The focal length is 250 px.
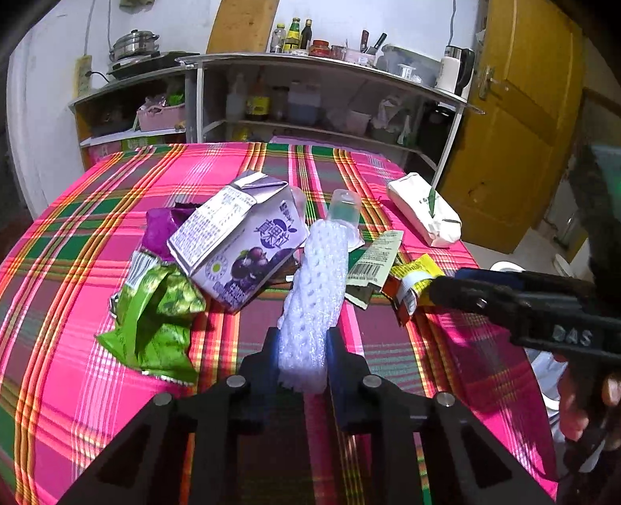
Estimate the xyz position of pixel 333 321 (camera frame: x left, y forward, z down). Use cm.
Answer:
(-1.2, 12.2, 3.6)

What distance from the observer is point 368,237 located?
0.760ft

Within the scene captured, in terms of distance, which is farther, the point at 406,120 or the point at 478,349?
the point at 406,120

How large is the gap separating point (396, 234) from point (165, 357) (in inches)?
7.68

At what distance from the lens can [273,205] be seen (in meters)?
0.132

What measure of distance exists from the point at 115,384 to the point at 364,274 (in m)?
0.179

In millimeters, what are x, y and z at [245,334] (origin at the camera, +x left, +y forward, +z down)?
(39, 138, 49)

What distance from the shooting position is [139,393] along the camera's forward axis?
93mm

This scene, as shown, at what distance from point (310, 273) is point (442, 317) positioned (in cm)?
11.5

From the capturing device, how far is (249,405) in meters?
0.067

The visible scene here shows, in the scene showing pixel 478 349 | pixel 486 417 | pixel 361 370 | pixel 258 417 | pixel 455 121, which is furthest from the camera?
pixel 455 121

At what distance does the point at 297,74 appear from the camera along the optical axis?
96.7 cm

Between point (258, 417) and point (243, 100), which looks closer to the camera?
point (258, 417)

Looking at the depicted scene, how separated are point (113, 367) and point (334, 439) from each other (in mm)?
135

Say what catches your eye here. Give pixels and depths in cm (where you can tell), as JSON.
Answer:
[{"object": "white foam net sleeve", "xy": [314, 295]}, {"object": "purple carton", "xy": [236, 246], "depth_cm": 12.3}]

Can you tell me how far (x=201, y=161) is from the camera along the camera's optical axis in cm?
32.2

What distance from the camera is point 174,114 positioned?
0.744 m

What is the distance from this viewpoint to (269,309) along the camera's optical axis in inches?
6.08
